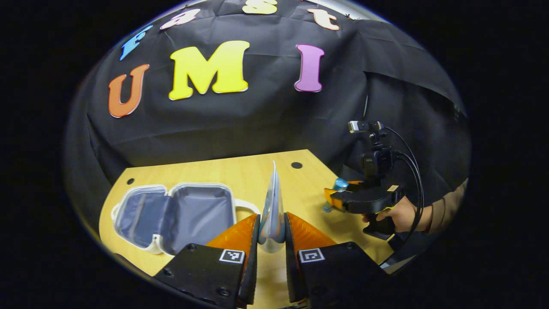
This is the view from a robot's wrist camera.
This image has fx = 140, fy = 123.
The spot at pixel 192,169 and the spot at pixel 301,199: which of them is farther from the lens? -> Farther: the spot at pixel 192,169
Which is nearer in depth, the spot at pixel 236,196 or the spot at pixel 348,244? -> The spot at pixel 348,244 is closer to the camera.
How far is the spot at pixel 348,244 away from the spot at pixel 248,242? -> I'd say 0.071 m.
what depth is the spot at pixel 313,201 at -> Maybe 0.428 m.
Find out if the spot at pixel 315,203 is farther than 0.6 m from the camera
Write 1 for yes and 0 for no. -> 0
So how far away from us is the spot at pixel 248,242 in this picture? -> About 0.080 m from the camera.
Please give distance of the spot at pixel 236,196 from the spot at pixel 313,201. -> About 0.264 m, straight-line.
